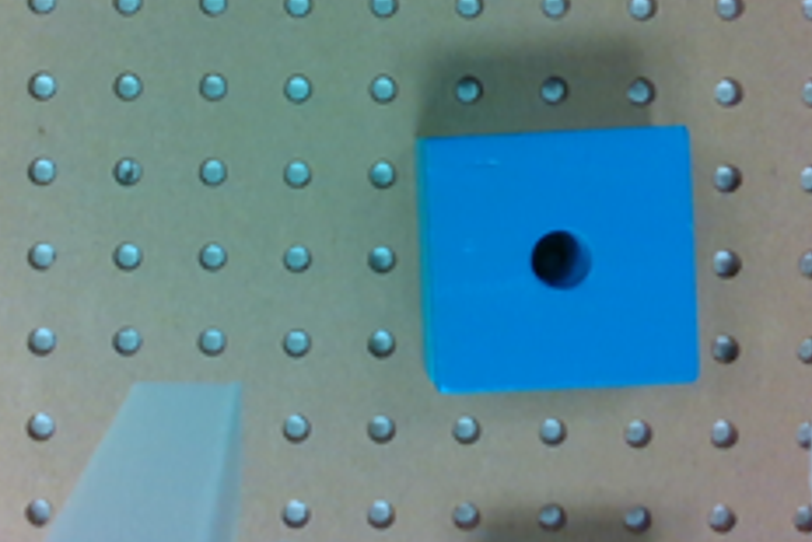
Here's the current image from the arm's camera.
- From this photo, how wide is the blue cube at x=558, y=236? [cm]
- 9 cm
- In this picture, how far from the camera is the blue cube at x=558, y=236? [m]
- 0.38 m
